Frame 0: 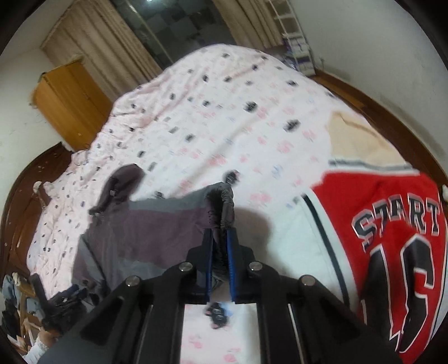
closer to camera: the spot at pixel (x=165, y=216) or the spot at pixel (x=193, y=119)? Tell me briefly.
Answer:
It's the spot at pixel (x=165, y=216).
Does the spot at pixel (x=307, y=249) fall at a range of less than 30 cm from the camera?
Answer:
yes
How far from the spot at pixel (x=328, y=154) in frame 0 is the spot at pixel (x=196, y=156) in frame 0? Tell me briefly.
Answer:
Straight line: 24.8 cm.
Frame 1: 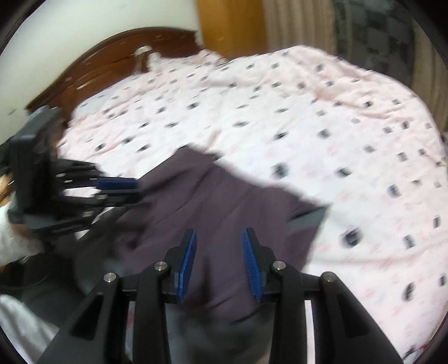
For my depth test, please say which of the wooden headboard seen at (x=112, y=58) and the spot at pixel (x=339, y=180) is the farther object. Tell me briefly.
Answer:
That's the wooden headboard seen at (x=112, y=58).
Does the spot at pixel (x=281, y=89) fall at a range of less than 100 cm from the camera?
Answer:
yes
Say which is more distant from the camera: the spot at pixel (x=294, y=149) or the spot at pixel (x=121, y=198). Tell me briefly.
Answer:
The spot at pixel (x=294, y=149) is deeper.
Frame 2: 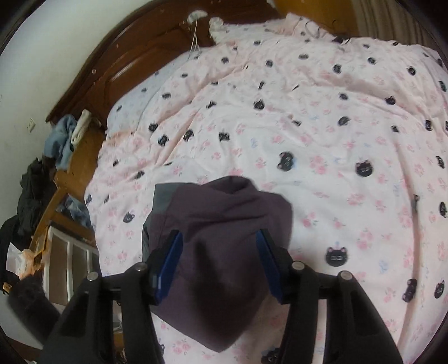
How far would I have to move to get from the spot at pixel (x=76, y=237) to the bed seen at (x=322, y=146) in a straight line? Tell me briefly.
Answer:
82.8 cm
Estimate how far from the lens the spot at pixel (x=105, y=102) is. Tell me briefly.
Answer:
That's 71.7 cm.
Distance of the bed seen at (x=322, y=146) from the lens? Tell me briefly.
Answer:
About 25.1 cm from the camera.
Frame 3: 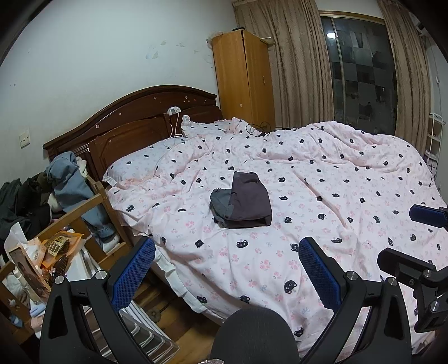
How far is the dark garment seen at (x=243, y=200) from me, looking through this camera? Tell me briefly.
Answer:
I'd estimate 50.6 cm.
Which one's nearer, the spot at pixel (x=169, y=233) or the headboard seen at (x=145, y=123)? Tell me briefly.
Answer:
That's the spot at pixel (x=169, y=233).
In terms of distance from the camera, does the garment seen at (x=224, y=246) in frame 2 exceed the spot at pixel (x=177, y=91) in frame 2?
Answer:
no
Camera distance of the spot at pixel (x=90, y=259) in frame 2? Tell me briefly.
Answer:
Maybe 47.8 cm.
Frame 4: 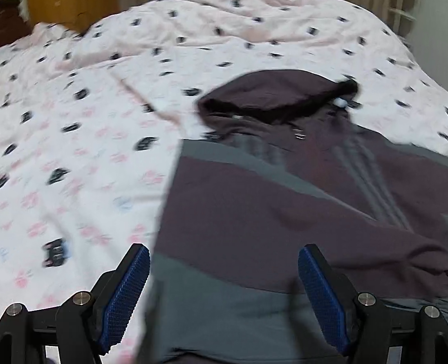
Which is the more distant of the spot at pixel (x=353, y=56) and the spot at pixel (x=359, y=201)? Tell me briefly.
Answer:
The more distant is the spot at pixel (x=353, y=56).
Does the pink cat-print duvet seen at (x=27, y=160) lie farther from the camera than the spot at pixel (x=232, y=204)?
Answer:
yes
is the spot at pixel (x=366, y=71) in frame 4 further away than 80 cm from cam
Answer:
no
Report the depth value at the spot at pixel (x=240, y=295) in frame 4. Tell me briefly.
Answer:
Close to 13.8 cm.
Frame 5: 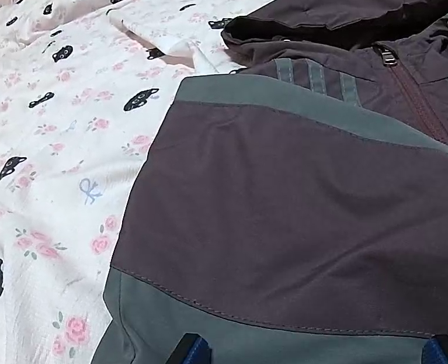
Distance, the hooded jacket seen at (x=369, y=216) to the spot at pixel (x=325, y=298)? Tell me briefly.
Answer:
The distance is about 3.3 cm.
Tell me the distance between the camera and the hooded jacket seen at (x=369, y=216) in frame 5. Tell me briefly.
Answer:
Approximately 11.6 cm.
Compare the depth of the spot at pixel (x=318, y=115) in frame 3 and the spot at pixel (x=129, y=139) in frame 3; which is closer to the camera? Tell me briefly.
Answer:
That would be the spot at pixel (x=129, y=139) in frame 3.
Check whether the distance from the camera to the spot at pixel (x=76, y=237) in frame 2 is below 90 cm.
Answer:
yes
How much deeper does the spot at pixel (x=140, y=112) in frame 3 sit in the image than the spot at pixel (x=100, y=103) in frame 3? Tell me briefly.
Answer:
About 26.1 cm further away.
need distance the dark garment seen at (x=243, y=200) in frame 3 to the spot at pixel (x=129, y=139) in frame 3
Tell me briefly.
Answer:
The distance is about 102.1 cm.
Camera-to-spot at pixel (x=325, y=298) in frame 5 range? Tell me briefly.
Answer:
10.6 cm, roughly.
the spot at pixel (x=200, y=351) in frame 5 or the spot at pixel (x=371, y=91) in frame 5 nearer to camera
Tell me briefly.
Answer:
That's the spot at pixel (x=200, y=351) in frame 5.
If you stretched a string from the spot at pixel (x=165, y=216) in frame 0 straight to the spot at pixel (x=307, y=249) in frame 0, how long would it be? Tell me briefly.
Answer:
About 20.5 cm, straight-line.
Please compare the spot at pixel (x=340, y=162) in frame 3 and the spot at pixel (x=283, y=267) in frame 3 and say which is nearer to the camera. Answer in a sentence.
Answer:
It looks like the spot at pixel (x=283, y=267) in frame 3 is nearer.
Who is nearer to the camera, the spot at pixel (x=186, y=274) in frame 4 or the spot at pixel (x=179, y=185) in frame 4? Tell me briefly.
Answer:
That's the spot at pixel (x=186, y=274) in frame 4.
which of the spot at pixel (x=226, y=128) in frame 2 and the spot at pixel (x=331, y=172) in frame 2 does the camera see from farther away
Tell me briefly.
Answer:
I'd go with the spot at pixel (x=226, y=128) in frame 2.
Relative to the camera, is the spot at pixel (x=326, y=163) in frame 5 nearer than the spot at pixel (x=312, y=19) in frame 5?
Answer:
yes
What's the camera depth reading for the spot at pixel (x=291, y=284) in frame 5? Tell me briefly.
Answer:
Approximately 11.1 cm.
